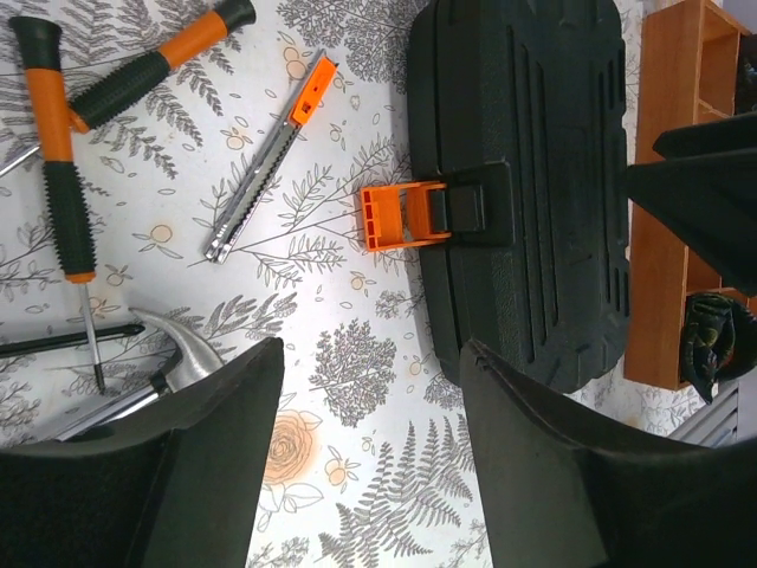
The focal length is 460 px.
Question: Should you shift left or right to be lined up with the hammer?
Answer: left

Question: How far ahead of the fingertips is the big orange screwdriver at (111, 95), measured along the gripper's pointing direction? I need it in centimetres. Digits only.
Answer: 9.3

Question: Tell me how much farther the gripper must advance to line up with the orange latch at (382, 206). I need it in centimetres. Digits only.
Answer: 12.2

